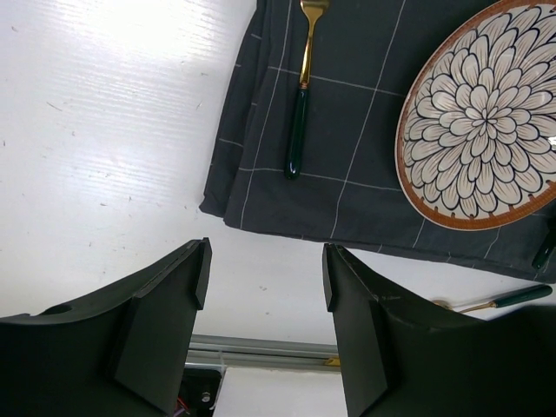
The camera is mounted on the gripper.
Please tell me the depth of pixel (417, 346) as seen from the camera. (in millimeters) 52 mm
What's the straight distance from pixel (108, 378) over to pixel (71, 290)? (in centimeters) 35.1 cm
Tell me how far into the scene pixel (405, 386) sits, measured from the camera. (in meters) 0.063 m
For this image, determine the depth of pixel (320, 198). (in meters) 0.340 m
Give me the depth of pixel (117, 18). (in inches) 9.9 in
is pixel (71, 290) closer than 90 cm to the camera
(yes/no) yes
